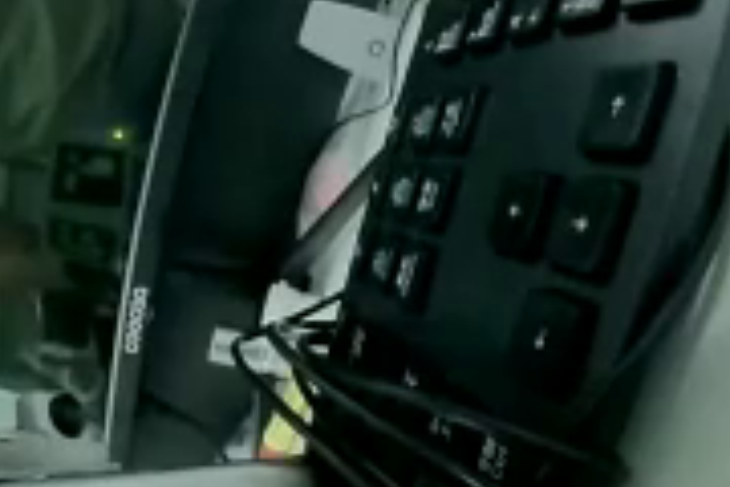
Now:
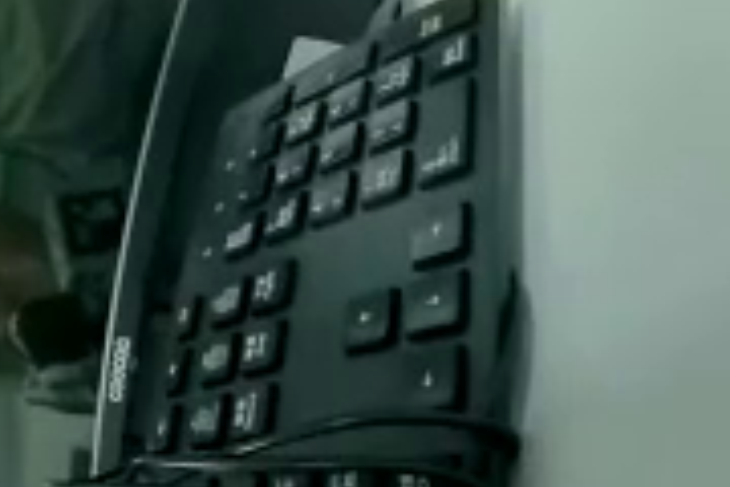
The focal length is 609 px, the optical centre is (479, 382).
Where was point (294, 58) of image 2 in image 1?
[310, 23]
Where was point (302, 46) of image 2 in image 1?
[319, 9]
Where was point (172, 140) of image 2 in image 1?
[193, 87]
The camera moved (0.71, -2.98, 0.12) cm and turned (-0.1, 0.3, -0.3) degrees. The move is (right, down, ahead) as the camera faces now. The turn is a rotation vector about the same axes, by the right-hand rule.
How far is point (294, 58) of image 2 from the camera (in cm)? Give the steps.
Same point in image 1: (310, 23)
Lens distortion: too large to triangulate
Depth ≈ 34.9 cm
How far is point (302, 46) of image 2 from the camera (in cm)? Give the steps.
Same point in image 1: (319, 9)
Lens distortion: too large to triangulate
Depth ≈ 34.5 cm
